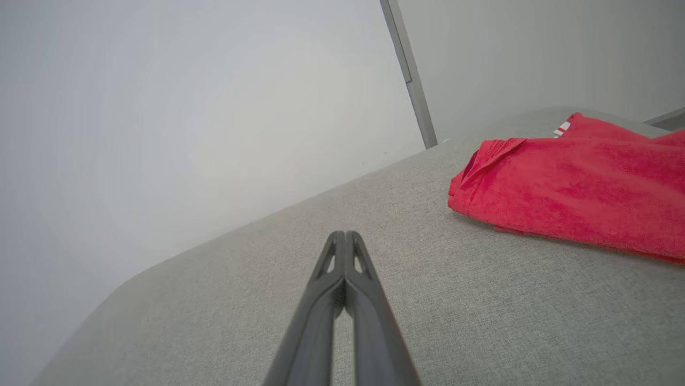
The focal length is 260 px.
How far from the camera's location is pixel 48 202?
1.816ft

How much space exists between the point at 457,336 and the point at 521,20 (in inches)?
24.33

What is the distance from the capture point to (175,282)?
46.9 centimetres

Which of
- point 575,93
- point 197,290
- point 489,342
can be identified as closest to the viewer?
point 489,342

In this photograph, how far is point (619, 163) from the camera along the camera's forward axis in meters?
0.22

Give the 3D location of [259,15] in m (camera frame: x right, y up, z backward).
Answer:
(-0.158, 0.345, -0.506)

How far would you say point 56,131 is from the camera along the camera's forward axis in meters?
0.51

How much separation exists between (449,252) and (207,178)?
0.55 meters

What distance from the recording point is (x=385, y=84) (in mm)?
590

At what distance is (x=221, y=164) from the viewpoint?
59.7 cm

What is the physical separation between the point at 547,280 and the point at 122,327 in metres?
0.59

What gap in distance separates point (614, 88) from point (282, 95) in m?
0.70

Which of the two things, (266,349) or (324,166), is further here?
(324,166)

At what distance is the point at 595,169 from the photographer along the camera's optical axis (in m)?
0.22

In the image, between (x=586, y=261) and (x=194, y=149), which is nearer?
(x=586, y=261)

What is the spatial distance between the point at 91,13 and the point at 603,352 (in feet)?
2.57

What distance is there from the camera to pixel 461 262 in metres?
0.23

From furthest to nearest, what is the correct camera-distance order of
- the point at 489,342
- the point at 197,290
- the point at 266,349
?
1. the point at 197,290
2. the point at 266,349
3. the point at 489,342

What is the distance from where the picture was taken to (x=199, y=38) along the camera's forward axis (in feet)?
1.65

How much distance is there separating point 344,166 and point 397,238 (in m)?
0.38

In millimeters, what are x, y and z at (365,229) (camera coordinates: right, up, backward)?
(32, -48, -340)

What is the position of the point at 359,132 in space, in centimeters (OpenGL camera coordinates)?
(4.4, 14.4, -62.7)
